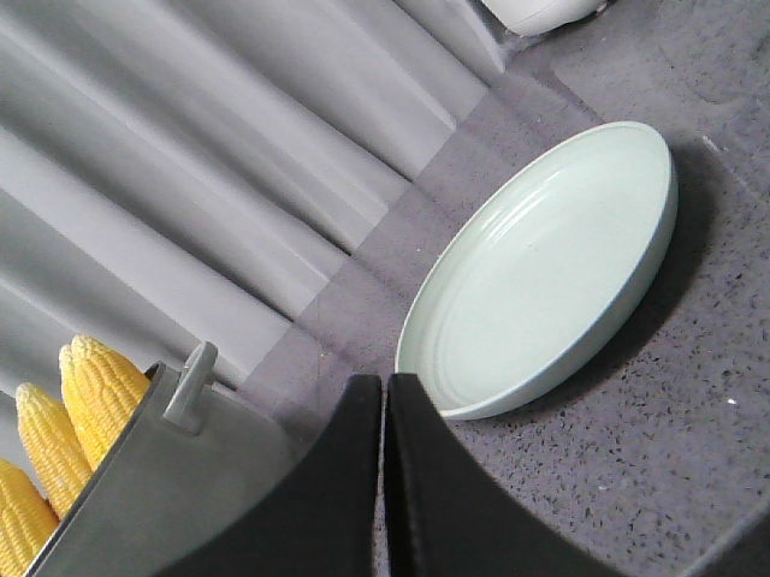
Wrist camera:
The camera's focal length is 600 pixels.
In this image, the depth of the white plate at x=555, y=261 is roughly 14 inches.
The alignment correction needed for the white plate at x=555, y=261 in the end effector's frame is 4 inches to the right and 2 inches down.
